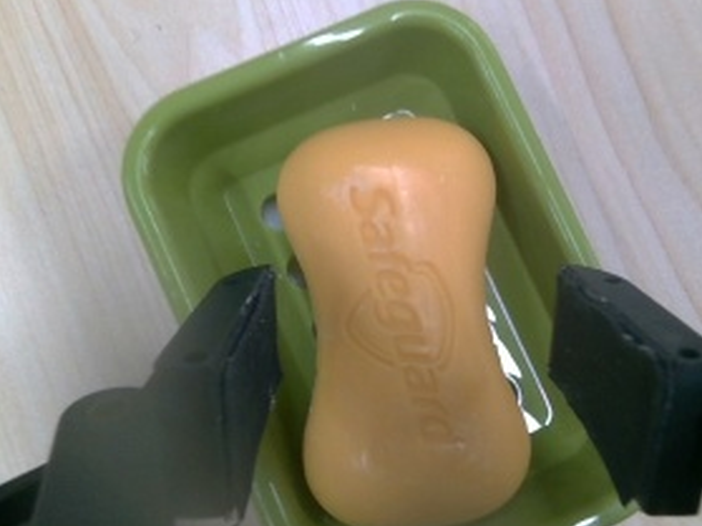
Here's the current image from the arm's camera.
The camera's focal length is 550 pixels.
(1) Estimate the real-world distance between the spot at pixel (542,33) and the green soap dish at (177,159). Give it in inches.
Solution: Roughly 4.5 inches in a straight line.
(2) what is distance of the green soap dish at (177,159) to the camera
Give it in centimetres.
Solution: 13.2 centimetres, roughly.
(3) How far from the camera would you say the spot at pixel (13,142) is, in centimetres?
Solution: The spot at pixel (13,142) sits about 16.1 centimetres away.
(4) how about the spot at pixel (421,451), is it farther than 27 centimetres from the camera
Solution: no
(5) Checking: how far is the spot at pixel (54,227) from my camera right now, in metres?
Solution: That's 0.158 metres.
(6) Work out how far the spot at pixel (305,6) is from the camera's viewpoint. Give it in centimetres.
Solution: About 16.3 centimetres.
